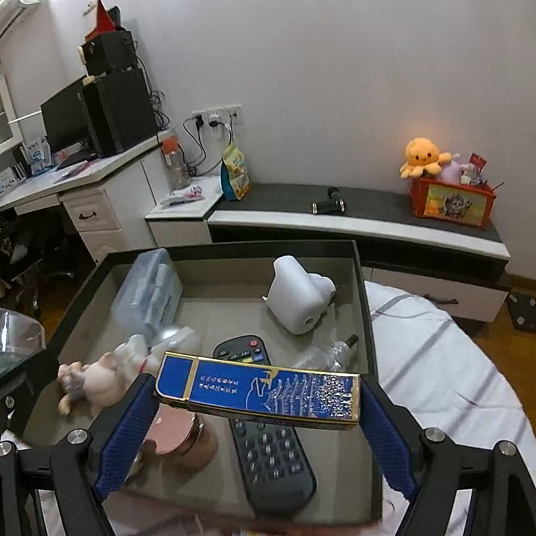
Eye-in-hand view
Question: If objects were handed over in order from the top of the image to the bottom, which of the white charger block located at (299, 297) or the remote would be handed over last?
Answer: The remote.

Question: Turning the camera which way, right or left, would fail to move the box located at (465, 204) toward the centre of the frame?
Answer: Left.

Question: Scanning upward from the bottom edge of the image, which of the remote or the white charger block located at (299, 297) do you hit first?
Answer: The remote.

